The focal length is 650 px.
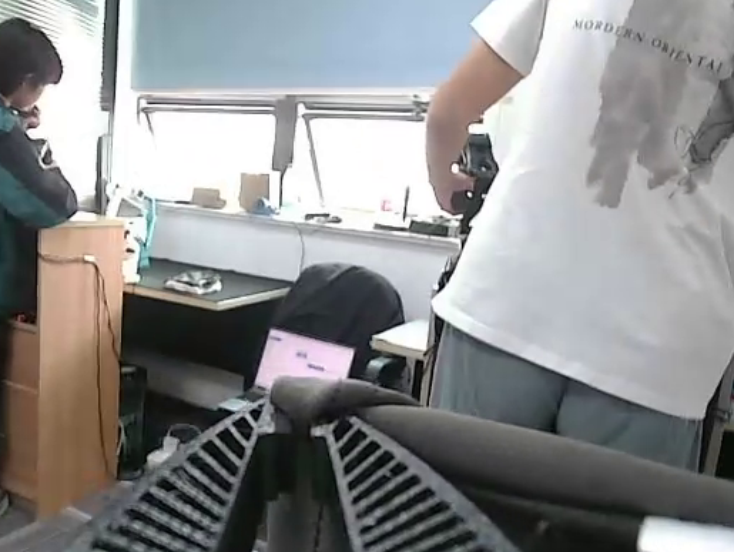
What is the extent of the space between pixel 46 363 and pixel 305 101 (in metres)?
1.306

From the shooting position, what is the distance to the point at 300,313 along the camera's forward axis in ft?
6.599

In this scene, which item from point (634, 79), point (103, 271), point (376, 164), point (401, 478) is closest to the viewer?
point (401, 478)

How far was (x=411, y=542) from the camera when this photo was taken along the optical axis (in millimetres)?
86

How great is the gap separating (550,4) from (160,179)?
2303 millimetres

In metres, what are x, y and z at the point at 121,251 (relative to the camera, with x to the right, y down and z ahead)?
(-0.779, -0.077, 2.019)

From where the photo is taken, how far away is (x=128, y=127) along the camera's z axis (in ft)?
9.170

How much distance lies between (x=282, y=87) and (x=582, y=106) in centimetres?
189.8

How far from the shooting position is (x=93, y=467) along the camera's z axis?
2046 mm

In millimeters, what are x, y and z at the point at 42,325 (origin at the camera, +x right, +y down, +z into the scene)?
(-927, 142, 1799)

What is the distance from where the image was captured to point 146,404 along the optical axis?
7.949 ft

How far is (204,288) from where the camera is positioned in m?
2.110

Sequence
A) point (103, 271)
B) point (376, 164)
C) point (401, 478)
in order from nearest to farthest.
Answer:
point (401, 478) < point (103, 271) < point (376, 164)

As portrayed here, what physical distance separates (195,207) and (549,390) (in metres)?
2.064

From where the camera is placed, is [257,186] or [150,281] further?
[257,186]

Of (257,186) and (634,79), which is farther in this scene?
(257,186)

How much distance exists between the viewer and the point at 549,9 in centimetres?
79.4

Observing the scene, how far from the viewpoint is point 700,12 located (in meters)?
0.693

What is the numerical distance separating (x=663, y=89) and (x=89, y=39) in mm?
2638

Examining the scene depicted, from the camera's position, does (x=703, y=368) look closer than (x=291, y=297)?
Yes

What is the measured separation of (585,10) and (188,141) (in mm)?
2250

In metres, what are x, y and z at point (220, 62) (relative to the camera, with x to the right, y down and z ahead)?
(-0.587, -0.854, 2.583)

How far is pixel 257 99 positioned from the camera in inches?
99.47
